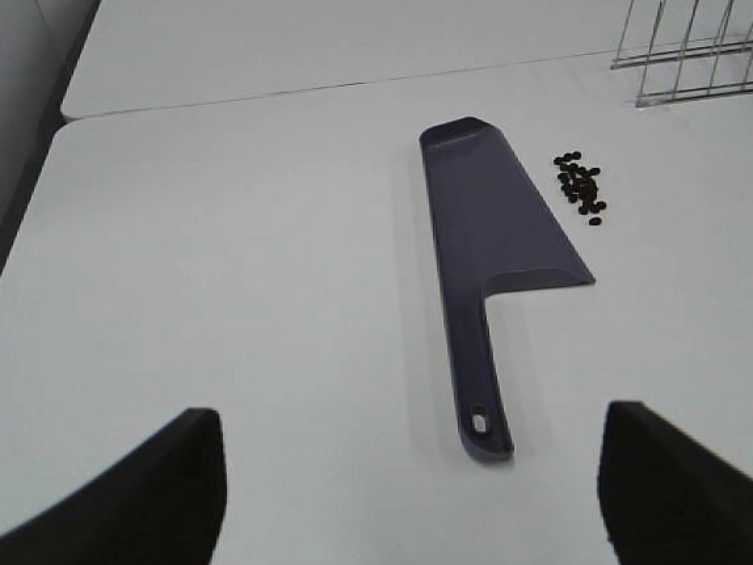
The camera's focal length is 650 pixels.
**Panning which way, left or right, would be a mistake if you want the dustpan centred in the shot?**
left

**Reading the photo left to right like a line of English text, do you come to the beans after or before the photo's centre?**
after

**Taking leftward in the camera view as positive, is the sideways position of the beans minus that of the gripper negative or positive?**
negative

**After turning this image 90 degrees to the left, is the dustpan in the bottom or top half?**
top

